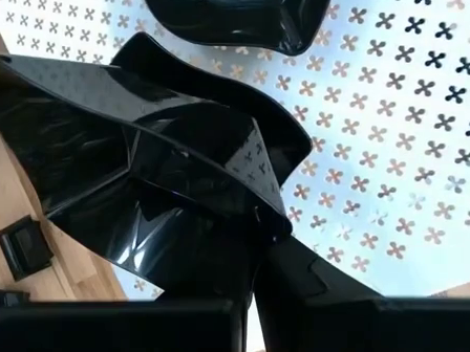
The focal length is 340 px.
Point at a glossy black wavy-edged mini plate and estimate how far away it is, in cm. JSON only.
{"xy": [241, 12], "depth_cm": 13.0}
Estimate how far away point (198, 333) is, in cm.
3.5
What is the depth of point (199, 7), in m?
0.136
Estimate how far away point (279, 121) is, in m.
0.127
